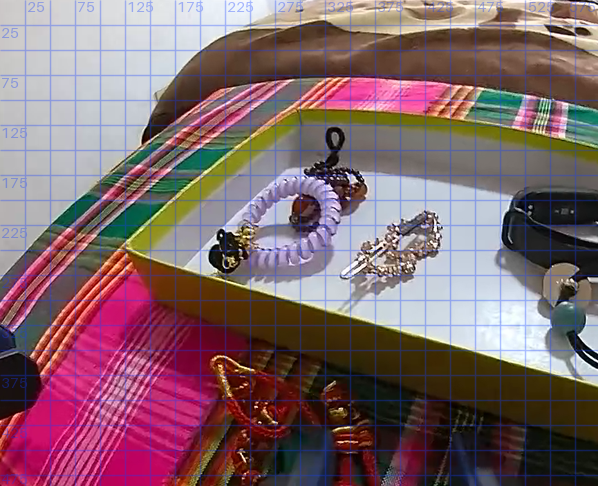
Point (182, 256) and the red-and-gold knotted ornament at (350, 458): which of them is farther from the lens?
point (182, 256)
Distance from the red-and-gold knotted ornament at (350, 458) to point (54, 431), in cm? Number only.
13.3
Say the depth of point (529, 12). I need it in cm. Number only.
88.2
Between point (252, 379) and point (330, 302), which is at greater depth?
point (330, 302)
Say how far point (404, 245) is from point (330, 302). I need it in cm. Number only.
4.6
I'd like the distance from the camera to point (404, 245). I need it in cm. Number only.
19.0
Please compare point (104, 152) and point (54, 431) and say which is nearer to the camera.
point (54, 431)
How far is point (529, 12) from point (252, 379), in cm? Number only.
115.7
